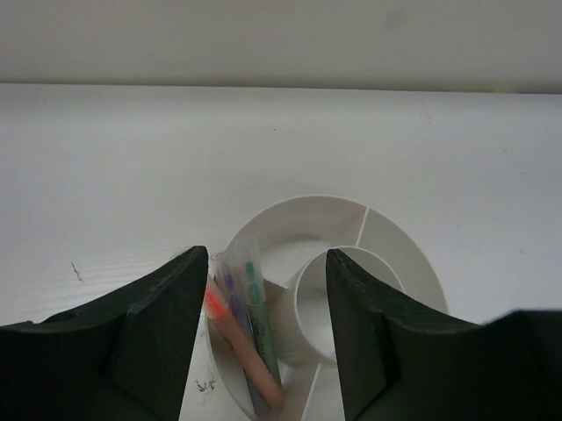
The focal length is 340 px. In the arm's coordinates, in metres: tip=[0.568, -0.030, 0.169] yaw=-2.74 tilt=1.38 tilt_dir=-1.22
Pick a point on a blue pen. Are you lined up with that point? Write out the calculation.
Blue pen: at (223, 267)
Going straight down, the gripper lands at: (247, 289)
Error right in the picture ≈ -0.015 m
Error up in the picture ≈ 0.013 m
Picture right, in the arm's axes = (cos(yaw), sin(yaw)) = (cos(-2.74), sin(-2.74)) = (-0.920, -0.391)
Picture up, in the arm's axes = (-sin(yaw), cos(yaw)) = (0.391, -0.920)
Move = error right * picture right + error up * picture up = -0.015 * (-0.920, -0.391) + 0.013 * (0.391, -0.920) = (0.019, -0.006) m
Goal = tip + move = (0.568, -0.030) + (0.019, -0.006) = (0.587, -0.036) m
Distance to move = sqrt(0.019^2 + (-0.006)^2) = 0.01992 m
Lined up (within 0.02 m)? 0.01992 < 0.02, so yes
